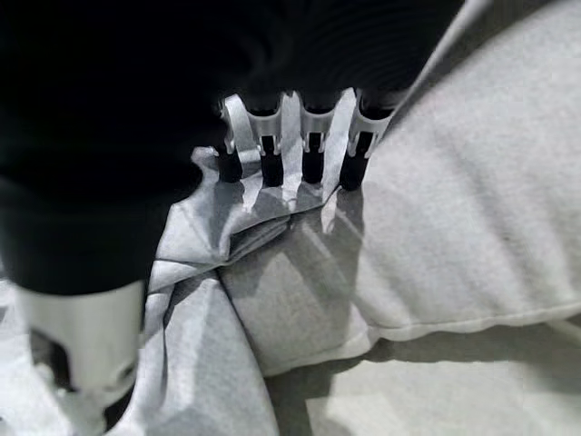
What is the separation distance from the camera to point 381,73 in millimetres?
73

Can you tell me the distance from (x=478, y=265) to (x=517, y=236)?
0.91 inches

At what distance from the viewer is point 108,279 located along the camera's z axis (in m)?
0.060

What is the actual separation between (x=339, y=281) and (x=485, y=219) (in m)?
0.086

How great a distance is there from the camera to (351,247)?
181 mm

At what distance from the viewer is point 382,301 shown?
18.0 cm

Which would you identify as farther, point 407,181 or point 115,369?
point 407,181

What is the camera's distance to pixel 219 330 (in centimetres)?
17.9

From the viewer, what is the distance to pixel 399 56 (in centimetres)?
6.8

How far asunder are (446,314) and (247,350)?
12.2 centimetres

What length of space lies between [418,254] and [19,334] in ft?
0.910

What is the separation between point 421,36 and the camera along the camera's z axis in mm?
63

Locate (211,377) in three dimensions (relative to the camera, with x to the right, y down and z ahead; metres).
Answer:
(-0.037, 0.082, 0.162)

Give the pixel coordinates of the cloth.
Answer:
(290,291)

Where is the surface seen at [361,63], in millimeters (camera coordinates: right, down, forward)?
(20, -40, 68)

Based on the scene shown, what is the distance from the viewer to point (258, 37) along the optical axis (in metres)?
0.051

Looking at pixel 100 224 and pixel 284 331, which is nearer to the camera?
pixel 100 224
